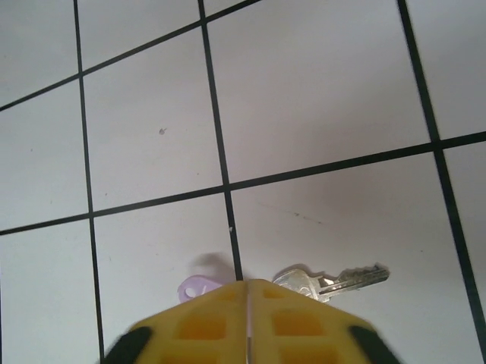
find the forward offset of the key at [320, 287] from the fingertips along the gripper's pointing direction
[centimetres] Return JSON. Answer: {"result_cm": 3.6}
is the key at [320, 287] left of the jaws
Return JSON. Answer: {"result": false}
